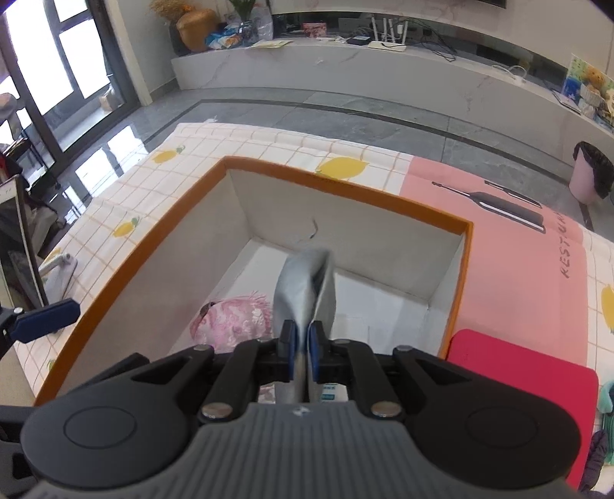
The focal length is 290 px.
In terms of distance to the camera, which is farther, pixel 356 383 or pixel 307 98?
pixel 307 98

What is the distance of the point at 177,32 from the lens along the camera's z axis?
1482mm

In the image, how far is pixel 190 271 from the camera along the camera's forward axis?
0.25 metres

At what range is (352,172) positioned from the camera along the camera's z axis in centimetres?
37.2

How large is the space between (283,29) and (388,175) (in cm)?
178.9

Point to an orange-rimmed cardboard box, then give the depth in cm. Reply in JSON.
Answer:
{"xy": [326, 184], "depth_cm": 20.9}

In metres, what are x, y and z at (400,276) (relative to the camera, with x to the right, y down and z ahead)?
(0.086, 0.016, 0.245)

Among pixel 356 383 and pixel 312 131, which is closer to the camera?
pixel 356 383

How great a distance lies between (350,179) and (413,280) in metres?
0.18

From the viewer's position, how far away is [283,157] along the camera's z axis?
1.341ft

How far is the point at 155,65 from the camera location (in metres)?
1.71

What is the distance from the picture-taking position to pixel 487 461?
35 millimetres

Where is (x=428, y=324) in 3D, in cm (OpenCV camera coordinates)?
(10.4, 5.5, 21.9)

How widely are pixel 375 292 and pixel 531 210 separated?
0.890 feet

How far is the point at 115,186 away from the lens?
45.1 cm

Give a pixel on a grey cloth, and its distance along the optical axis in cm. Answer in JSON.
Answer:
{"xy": [302, 284], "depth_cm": 13.1}

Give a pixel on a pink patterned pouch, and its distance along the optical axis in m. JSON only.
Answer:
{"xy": [233, 318], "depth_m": 0.232}

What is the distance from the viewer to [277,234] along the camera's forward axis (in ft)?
0.96

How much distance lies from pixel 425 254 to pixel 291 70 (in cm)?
167.2

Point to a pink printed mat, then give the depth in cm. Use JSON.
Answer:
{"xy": [510, 246], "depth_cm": 28.1}

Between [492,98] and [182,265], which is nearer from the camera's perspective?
[182,265]
